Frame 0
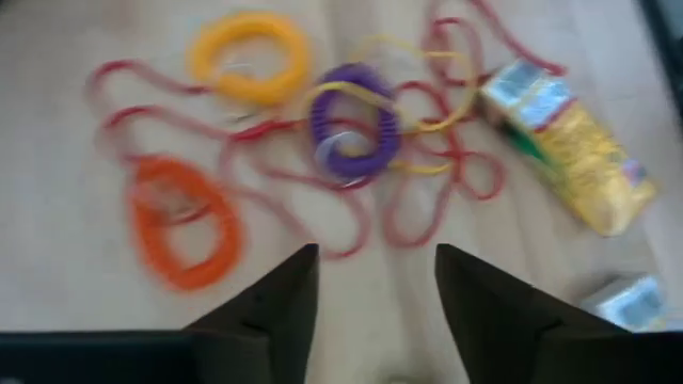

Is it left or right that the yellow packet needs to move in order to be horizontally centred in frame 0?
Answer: left
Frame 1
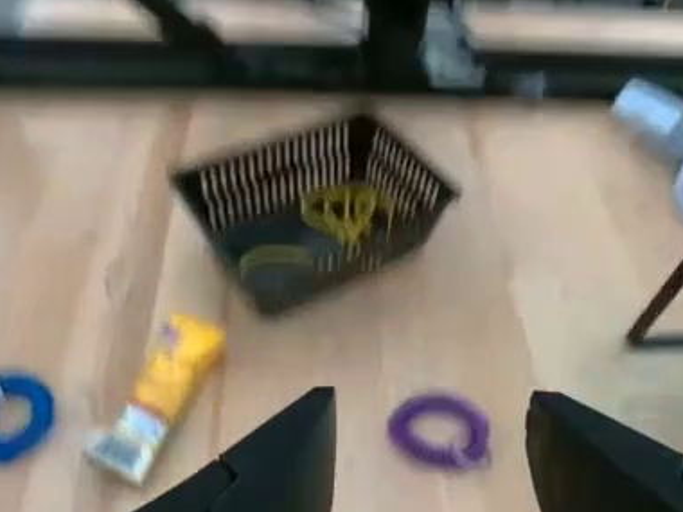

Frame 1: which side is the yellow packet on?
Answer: left
